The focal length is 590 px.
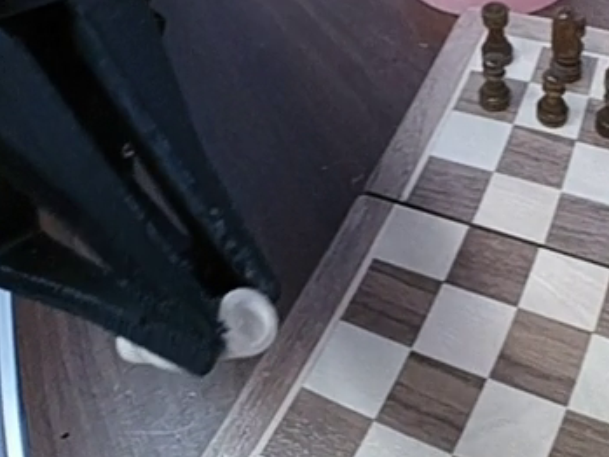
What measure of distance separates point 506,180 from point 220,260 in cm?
16.5

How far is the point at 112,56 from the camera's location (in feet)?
0.379

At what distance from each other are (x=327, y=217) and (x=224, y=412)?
105 millimetres

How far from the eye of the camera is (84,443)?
0.248 m

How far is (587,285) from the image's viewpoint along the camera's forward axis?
20.8cm

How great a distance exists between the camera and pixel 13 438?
254mm

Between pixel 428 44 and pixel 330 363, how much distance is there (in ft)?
0.698

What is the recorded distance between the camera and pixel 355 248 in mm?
243

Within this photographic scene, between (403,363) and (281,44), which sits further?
(281,44)

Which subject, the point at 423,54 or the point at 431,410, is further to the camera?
the point at 423,54

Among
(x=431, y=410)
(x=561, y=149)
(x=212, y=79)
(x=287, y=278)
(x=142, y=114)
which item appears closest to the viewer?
(x=142, y=114)

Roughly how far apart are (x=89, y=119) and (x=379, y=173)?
15.5 cm

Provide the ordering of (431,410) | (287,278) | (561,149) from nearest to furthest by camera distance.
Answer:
(431,410) < (561,149) < (287,278)

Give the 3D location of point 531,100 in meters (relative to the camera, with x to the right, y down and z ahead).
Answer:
(0.109, -0.059, 0.264)

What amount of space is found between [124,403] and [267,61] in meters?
0.225

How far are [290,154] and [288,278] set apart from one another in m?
0.076

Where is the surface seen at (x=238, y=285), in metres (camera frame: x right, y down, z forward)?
(-0.013, 0.011, 0.117)

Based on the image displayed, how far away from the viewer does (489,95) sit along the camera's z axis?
262 mm

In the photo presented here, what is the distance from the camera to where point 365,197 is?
0.841 ft

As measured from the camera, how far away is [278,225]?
0.954 ft

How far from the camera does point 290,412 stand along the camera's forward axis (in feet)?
0.694

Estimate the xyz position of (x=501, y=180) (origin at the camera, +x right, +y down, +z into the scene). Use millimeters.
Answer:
(84, -20, 244)

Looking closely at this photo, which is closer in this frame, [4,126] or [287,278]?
[4,126]
